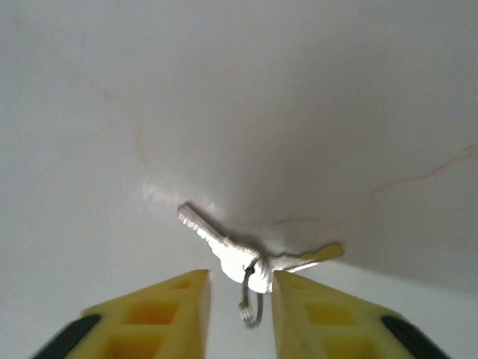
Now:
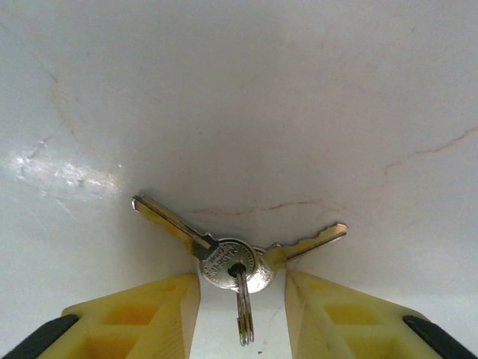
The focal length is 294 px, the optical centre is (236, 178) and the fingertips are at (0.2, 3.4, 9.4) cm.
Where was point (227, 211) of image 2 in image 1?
[247, 221]
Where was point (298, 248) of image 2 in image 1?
[302, 260]
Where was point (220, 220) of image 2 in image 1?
[240, 228]
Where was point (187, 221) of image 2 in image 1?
[215, 227]
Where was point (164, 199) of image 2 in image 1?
[201, 211]
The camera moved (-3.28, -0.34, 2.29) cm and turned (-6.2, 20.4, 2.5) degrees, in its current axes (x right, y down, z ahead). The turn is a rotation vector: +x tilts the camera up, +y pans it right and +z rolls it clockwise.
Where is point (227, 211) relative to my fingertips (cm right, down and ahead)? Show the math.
Match in image 1: (247, 221)
Lens distortion: small
With the camera's turn undone = (247, 221) rotated by (6.2, -20.4, -2.5) degrees = (141, 192)
Parallax in x = 141 - 227 = -86 px
Pixels from centre = 141 - 236 = -95 px
Depth = (focal length × move right - pixels from centre × move ahead) / parallax = (294 × (-3.28) - (-95) × 2.29) / (-86) = (-964.32 - (-217.55)) / (-86) = -746.77 / (-86) = 8.7 cm
Right of the camera = (x - centre x) × depth / focal length = (227 - 236) × 8.7 / 294 = -0.3 cm
Down from the camera = (y - centre y) × depth / focal length = (211 - 178) × 8.7 / 294 = 1.0 cm
From the fingertips = (right, down, depth) - fingertips = (-0.3, 1.0, 8.7) - (0.2, 3.4, 9.4) = (-0.5, -2.4, -0.7) cm
Is that point where the fingertips would close? no
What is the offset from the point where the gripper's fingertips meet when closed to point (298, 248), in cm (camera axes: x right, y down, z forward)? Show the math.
Match in image 1: (302, 260)
Lens distortion: small
With the camera's turn undone = (302, 260) rotated by (6.2, -20.4, -2.5) degrees = (198, 225)
Parallax in x = 198 - 298 = -100 px
Pixels from centre = 198 - 236 = -38 px
Depth = (focal length × move right - pixels from centre × move ahead) / parallax = (294 × (-3.28) - (-38) × 2.29) / (-100) = (-964.32 - (-87.02)) / (-100) = -877.3 / (-100) = 8.8 cm
Right of the camera = (x - centre x) × depth / focal length = (298 - 236) × 8.8 / 294 = 1.9 cm
Down from the camera = (y - centre y) × depth / focal length = (248 - 178) × 8.8 / 294 = 2.1 cm
From the fingertips = (right, down, depth) - fingertips = (1.9, 2.1, 8.8) - (0.2, 3.4, 9.4) = (1.7, -1.3, -0.6) cm
Is that point where the fingertips would close? maybe
